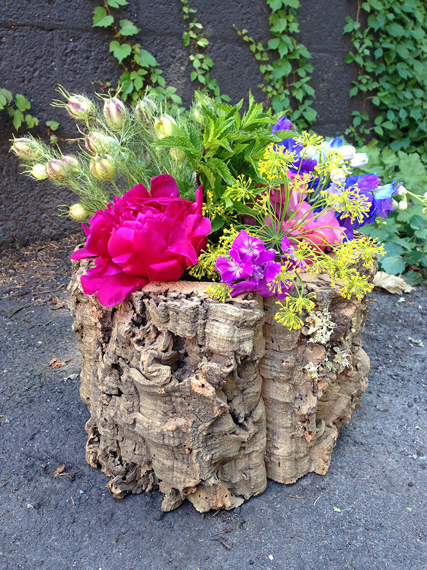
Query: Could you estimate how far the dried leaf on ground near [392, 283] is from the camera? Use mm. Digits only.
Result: 950
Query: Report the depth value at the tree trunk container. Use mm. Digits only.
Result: 504
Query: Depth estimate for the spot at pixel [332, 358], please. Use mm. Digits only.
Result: 554
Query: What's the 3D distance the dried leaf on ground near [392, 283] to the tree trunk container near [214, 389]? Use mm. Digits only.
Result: 527
